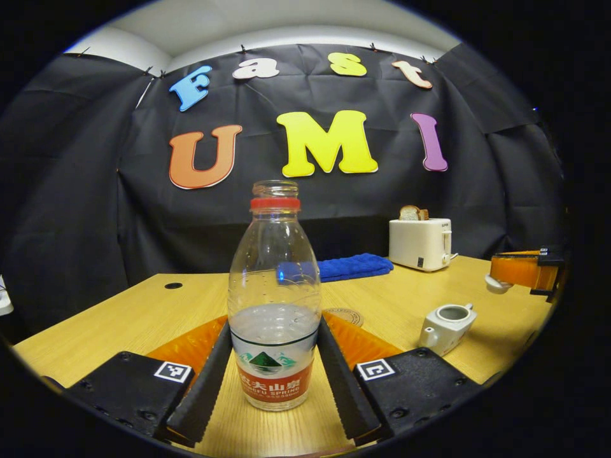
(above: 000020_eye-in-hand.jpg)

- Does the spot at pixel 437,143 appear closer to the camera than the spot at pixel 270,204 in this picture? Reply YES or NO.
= NO.
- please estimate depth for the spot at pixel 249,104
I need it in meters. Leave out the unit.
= 0.645
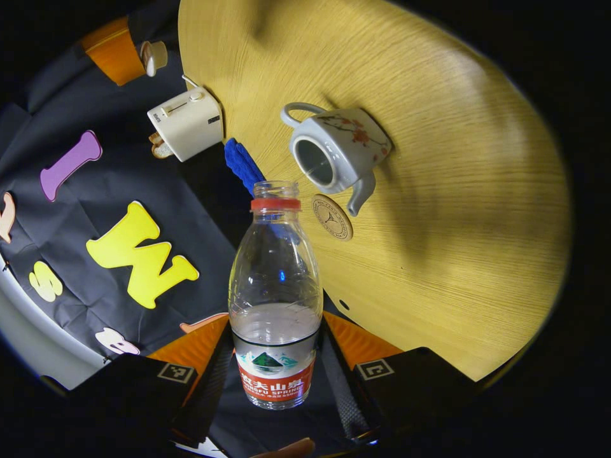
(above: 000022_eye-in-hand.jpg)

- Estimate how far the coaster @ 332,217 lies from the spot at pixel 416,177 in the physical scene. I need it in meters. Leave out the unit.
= 0.206
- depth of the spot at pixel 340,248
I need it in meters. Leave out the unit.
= 0.426
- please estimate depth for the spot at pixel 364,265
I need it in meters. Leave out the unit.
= 0.380
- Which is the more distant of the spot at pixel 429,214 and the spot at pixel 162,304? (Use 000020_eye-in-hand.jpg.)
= spot at pixel 429,214
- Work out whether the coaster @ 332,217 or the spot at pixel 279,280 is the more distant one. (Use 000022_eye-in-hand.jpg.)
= coaster @ 332,217
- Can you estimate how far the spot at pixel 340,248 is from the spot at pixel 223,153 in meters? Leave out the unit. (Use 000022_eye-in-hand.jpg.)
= 0.457
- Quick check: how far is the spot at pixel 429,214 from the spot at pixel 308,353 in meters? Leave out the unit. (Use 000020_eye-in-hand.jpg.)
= 0.775
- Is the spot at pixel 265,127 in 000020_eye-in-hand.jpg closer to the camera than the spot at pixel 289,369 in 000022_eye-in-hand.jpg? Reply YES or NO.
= NO.
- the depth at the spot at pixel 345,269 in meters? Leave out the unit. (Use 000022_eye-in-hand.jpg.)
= 0.488
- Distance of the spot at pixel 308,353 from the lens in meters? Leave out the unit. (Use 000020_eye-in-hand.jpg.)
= 0.106
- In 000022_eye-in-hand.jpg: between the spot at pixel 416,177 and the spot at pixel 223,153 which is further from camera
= spot at pixel 223,153
